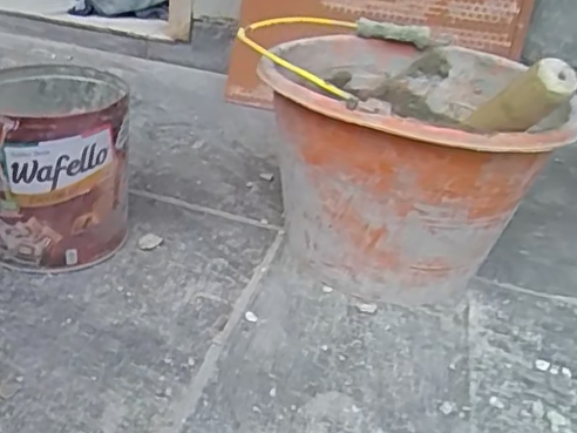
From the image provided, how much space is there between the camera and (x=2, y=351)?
0.508m

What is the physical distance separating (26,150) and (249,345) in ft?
0.825

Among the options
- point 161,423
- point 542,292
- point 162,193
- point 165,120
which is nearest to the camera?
point 161,423

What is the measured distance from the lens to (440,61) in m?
0.721

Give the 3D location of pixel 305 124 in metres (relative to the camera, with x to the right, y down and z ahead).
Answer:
(0.014, -0.080, 0.575)

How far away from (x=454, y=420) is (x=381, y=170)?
198 mm

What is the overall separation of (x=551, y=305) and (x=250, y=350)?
12.10 inches

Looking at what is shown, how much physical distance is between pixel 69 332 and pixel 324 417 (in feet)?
0.709

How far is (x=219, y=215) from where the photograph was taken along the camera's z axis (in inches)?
29.12

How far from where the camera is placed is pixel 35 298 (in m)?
0.566

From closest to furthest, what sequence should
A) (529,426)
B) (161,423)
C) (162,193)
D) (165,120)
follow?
(161,423) < (529,426) < (162,193) < (165,120)

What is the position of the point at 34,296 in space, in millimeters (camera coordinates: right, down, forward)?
(-227, 71, 569)

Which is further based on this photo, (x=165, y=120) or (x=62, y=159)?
(x=165, y=120)

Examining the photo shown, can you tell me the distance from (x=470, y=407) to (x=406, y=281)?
0.413ft

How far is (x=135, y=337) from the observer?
54.3 cm

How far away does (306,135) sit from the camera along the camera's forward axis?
0.582 metres

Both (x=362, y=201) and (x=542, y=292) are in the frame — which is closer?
(x=362, y=201)

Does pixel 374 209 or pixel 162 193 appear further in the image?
pixel 162 193

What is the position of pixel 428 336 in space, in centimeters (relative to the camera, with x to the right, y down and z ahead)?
(12.0, 10.4, 60.2)

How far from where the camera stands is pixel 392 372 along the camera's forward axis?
1.811ft

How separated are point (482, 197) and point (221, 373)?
25.5 centimetres

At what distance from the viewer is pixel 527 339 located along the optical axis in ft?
2.031

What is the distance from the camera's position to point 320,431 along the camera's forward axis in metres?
0.488
